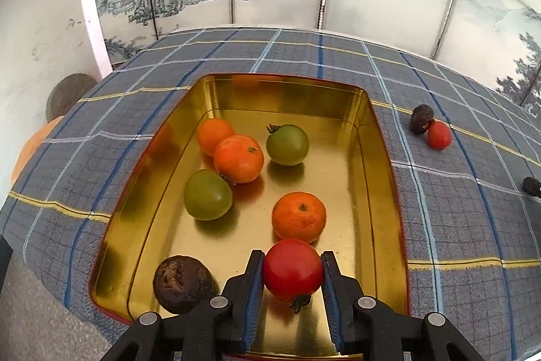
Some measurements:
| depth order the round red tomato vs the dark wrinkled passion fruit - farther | The dark wrinkled passion fruit |
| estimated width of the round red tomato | 2.8 cm |
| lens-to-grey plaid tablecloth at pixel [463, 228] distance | 18.5 cm |
